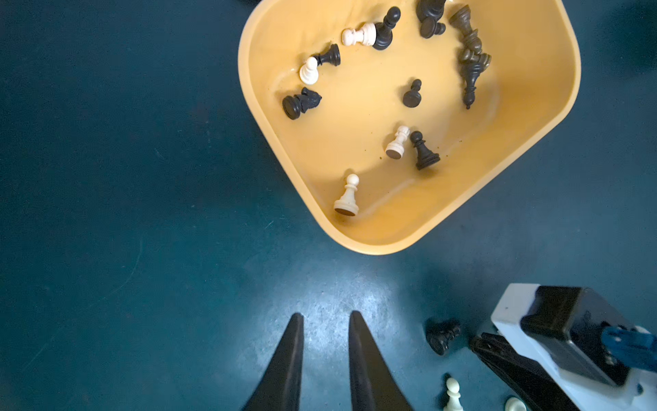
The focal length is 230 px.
Prompt: Estimate the left/right move needed to align the gripper with the white pawn located at (345, 206). Measure in centimeters. Reply in plain English.
Response: The left/right displacement of the white pawn located at (345, 206) relative to the tool tip is 1.6 centimetres right.

Prompt: Quick one: depth of the white pawn located at (345, 206) (centimeters)? Reply in plain English.
Response: Along the camera's viewing axis, the white pawn located at (345, 206) is 18.7 centimetres out.

